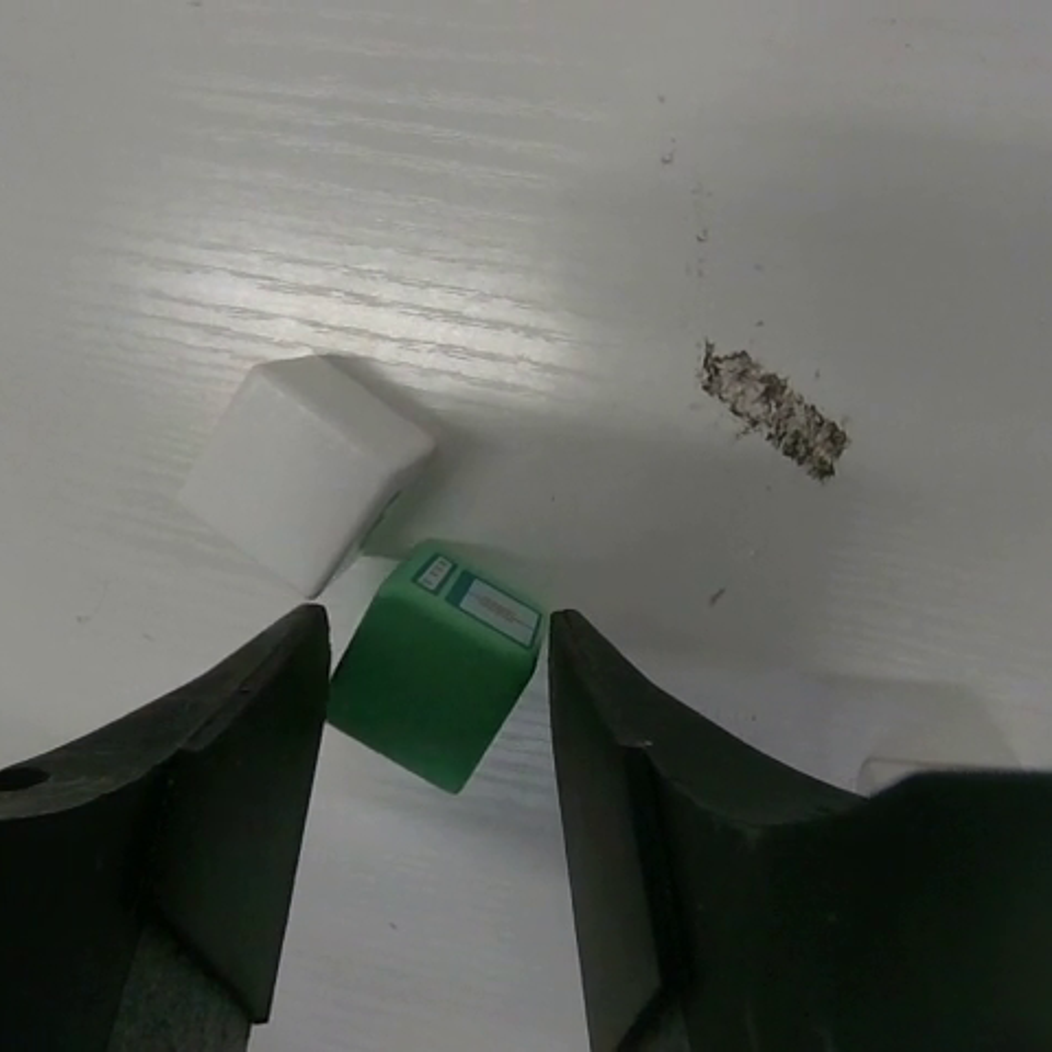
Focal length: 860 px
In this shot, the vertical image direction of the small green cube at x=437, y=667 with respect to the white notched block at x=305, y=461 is down.
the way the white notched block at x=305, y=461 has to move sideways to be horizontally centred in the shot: right.
